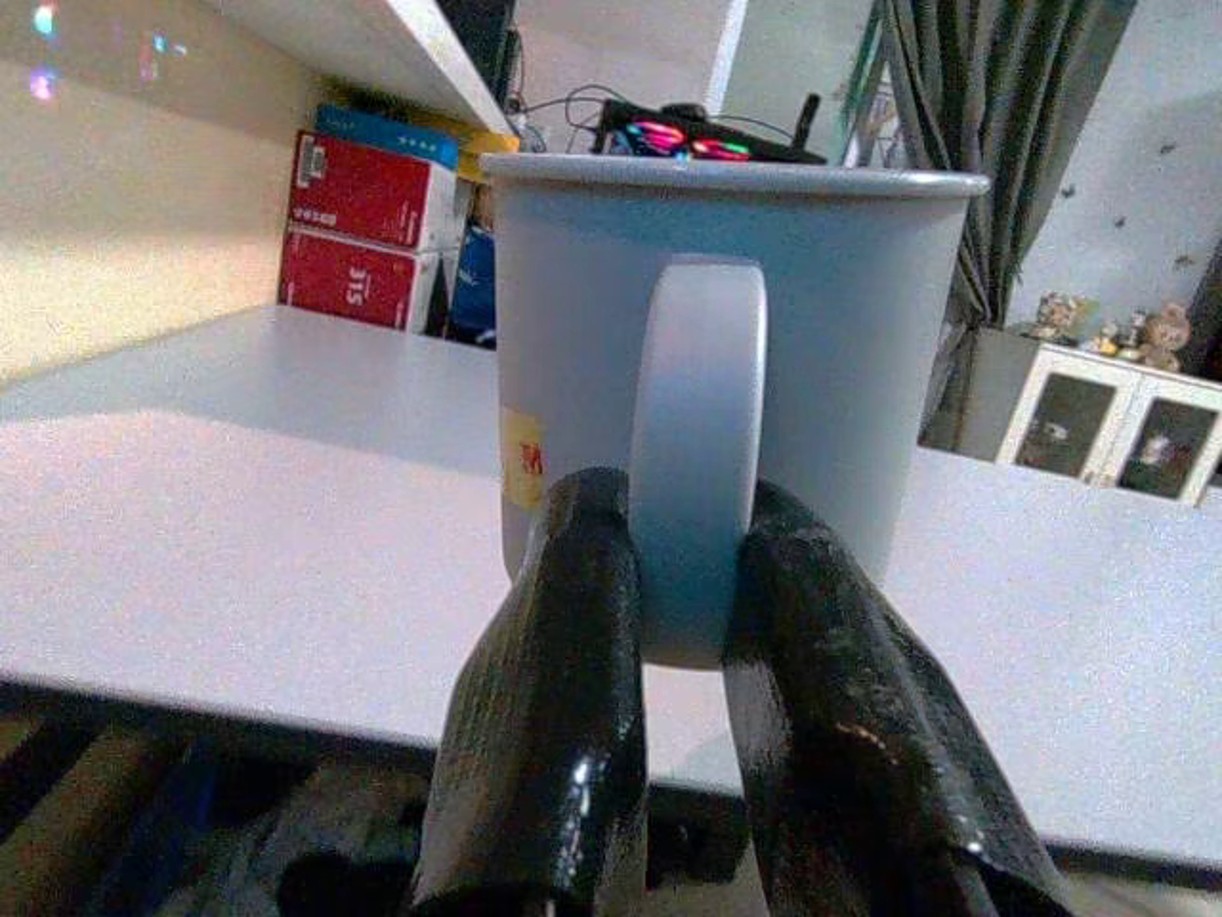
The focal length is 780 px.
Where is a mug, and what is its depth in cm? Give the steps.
Location: (715, 325)
Opposite edges: (711, 666), (734, 162)
Apparent span = sqrt((734 - 711)**2 + (666 - 162)**2) = 505 px
True span ~ 6.0 cm
Distance from the camera = focal length * true span / apparent span = 780 * 6.0 / 505 = 9.3 cm
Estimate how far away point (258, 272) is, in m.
0.85
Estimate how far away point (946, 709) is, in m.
0.06
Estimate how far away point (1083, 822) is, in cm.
29.9
